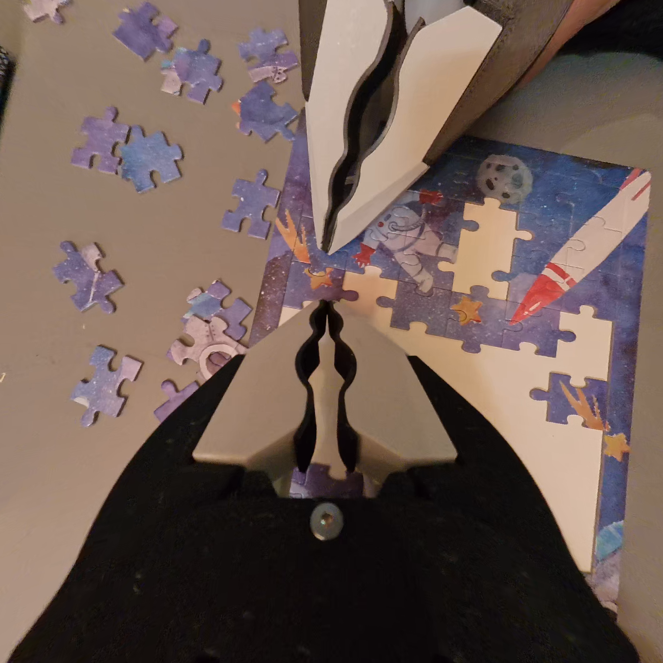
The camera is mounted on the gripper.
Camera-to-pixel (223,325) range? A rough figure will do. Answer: ~16 cm
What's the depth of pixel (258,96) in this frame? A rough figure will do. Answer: ~17 cm
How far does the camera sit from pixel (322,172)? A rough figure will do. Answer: ~13 cm
